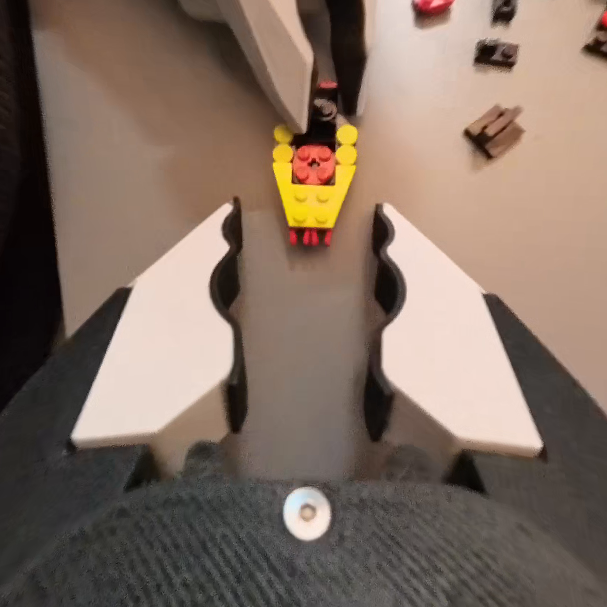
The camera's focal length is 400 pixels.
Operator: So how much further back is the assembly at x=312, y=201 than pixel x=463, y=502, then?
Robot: ~85 mm.
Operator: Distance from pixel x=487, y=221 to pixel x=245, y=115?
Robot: ~108 mm.
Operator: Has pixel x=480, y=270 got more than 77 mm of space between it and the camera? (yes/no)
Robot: Yes.
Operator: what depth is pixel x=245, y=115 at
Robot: ~157 mm.
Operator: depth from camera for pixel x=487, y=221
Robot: ~149 mm.
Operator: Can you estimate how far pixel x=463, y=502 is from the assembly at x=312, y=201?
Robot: ~108 mm.
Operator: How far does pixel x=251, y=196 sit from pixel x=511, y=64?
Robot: ~118 mm.
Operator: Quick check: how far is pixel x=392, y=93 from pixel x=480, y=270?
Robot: ~80 mm.
